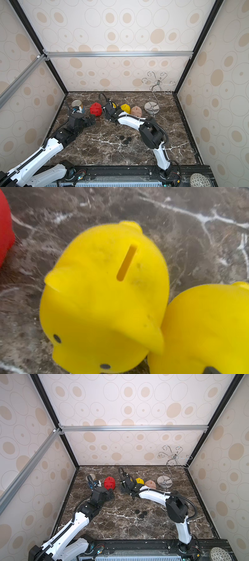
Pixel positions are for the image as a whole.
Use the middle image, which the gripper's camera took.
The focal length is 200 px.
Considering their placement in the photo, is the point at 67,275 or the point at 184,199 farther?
the point at 184,199

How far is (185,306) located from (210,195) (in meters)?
0.234

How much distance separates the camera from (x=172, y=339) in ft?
0.494

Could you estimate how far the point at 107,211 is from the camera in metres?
0.264

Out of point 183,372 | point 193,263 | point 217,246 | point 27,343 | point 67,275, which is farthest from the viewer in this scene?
point 217,246

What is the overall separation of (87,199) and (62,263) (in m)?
0.162

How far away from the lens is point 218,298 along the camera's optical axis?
15.9 centimetres

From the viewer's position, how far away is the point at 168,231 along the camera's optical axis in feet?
0.918

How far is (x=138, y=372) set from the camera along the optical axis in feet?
0.692

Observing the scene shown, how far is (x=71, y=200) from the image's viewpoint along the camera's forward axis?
25.5cm

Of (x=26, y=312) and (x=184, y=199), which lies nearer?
(x=26, y=312)

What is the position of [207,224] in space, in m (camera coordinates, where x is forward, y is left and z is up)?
(0.303, -0.121, 0.079)

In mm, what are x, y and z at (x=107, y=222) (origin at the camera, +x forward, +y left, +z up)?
(259, 24, 73)

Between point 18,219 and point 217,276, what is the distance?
0.267 meters

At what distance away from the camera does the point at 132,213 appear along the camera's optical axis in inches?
10.78

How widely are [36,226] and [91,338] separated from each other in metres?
0.170

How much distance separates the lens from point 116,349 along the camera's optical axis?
124 mm
